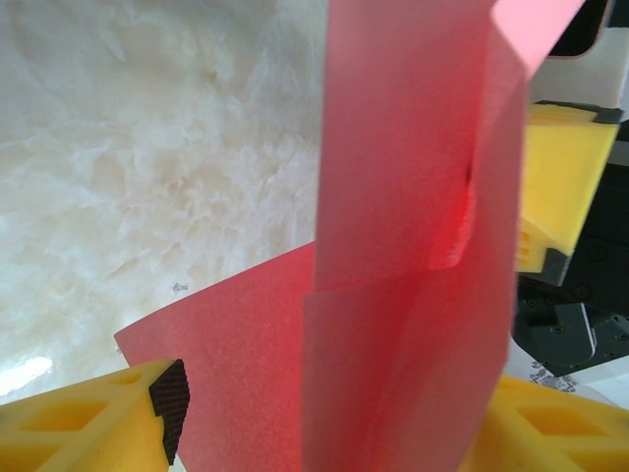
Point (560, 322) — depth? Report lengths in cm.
23 centimeters or so.

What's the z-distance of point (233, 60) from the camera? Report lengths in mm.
Roughly 304 millimeters.

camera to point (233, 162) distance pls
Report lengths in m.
Around 0.31 meters.

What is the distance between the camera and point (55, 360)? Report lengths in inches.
It's about 7 inches away.

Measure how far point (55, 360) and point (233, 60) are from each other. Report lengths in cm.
They're about 24 centimeters apart.

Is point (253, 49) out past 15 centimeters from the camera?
yes

